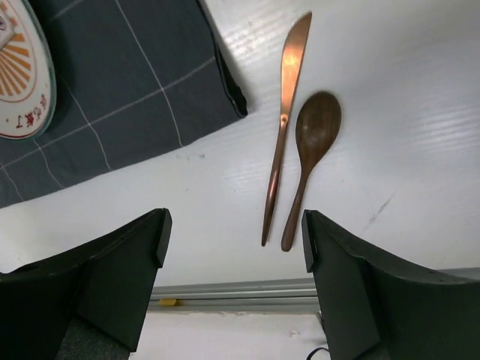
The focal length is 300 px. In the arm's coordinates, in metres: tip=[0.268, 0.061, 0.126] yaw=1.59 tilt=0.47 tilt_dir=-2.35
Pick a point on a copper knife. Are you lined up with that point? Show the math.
Copper knife: at (295, 43)
Spot straight below the gripper: (286, 135)
Gap right in the picture: about 0.001 m
Gap up in the picture: about 0.069 m
Picture right, in the arm's axes = (cos(yaw), sin(yaw)) = (cos(1.59), sin(1.59)) = (-0.019, 1.000)
Picture up, in the arm's axes = (-sin(yaw), cos(yaw)) = (-1.000, -0.019)
Move = gap right * picture right + gap up * picture up = 0.001 * (-0.019, 1.000) + 0.069 * (-1.000, -0.019) = (-0.069, 0.000) m
Goal = tip + move = (0.268, 0.061) + (-0.069, 0.000) = (0.199, 0.061) m
Length of the move = sqrt((-0.069)^2 + 0.000^2) = 0.069 m
Lined up (within 0.02 m)? 0.069 >= 0.02, so no
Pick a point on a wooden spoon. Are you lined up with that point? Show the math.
Wooden spoon: at (319, 120)
Spot straight below the gripper: (286, 135)
Gap right in the picture: about 0.024 m
Gap up in the picture: about 0.018 m
Picture right, in the arm's axes = (cos(yaw), sin(yaw)) = (cos(1.59), sin(1.59)) = (-0.019, 1.000)
Picture up, in the arm's axes = (-sin(yaw), cos(yaw)) = (-1.000, -0.019)
Move = gap right * picture right + gap up * picture up = 0.024 * (-0.019, 1.000) + 0.018 * (-1.000, -0.019) = (-0.018, 0.024) m
Goal = tip + move = (0.268, 0.061) + (-0.018, 0.024) = (0.250, 0.085) m
Length of the move = sqrt((-0.018)^2 + 0.024^2) = 0.030 m
Lined up (within 0.02 m)? 0.030 >= 0.02, so no
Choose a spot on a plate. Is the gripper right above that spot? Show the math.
Plate: at (27, 73)
Spot straight below the gripper: (286, 135)
Gap right in the picture: about -0.259 m
Gap up in the picture: about 0.034 m
Picture right, in the arm's axes = (cos(yaw), sin(yaw)) = (cos(1.59), sin(1.59)) = (-0.019, 1.000)
Picture up, in the arm's axes = (-sin(yaw), cos(yaw)) = (-1.000, -0.019)
Move = gap right * picture right + gap up * picture up = -0.259 * (-0.019, 1.000) + 0.034 * (-1.000, -0.019) = (-0.029, -0.260) m
Goal = tip + move = (0.268, 0.061) + (-0.029, -0.260) = (0.239, -0.199) m
Length of the move = sqrt((-0.029)^2 + (-0.260)^2) = 0.262 m
Lined up (within 0.02 m)? 0.262 >= 0.02, so no
